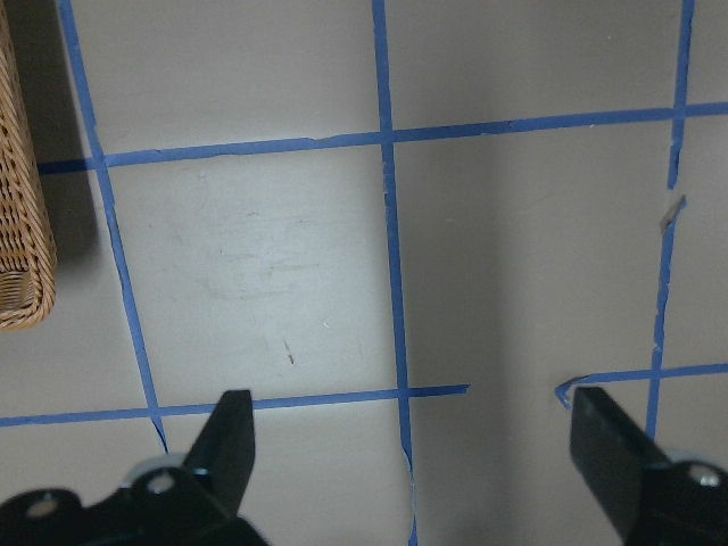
> Quick one: pixel (597, 446) or pixel (594, 378), which is farther out from the camera?
A) pixel (597, 446) B) pixel (594, 378)
B) pixel (594, 378)
> How far would I have to move to get from pixel (501, 524) to pixel (677, 370) in a straight line?
A) 232 mm B) 639 mm C) 1059 mm D) 385 mm
A) 232 mm
> Estimate the real-world distance between pixel (692, 333) and pixel (27, 124).
A) 309 mm B) 596 mm
B) 596 mm
> More than 300 mm between the camera and pixel (677, 370)?
A) No B) Yes
B) Yes
> is pixel (692, 333) further away than 700 mm from cam
A) No B) Yes
A) No
> is pixel (501, 524) nearer to camera compared to pixel (102, 231)
A) No B) Yes
A) No
